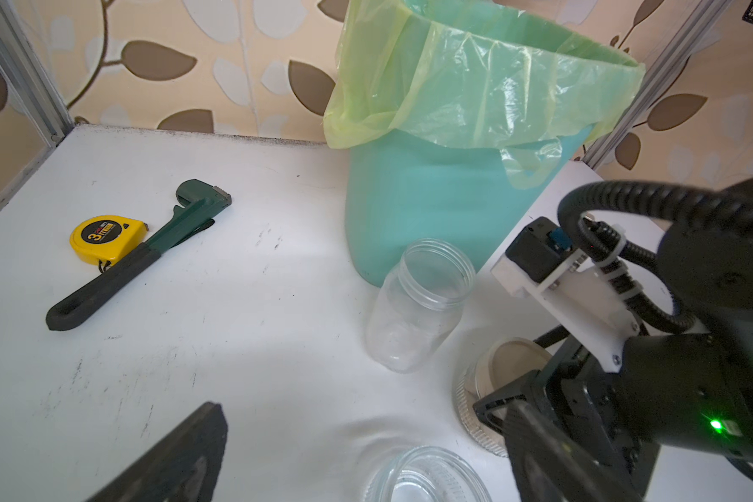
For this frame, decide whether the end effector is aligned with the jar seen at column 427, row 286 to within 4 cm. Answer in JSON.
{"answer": false}

